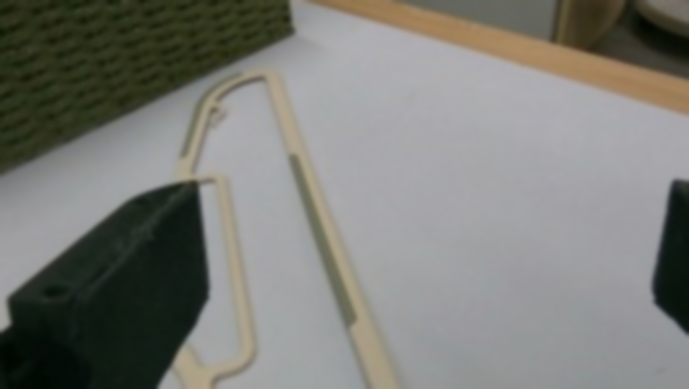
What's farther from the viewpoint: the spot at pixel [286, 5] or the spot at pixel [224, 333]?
the spot at pixel [286, 5]
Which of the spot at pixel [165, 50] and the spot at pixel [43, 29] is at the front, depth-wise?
the spot at pixel [43, 29]
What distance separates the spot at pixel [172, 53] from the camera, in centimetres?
43.7 cm
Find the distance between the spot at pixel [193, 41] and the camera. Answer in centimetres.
44.6 cm
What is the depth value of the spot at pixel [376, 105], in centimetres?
40.8 cm
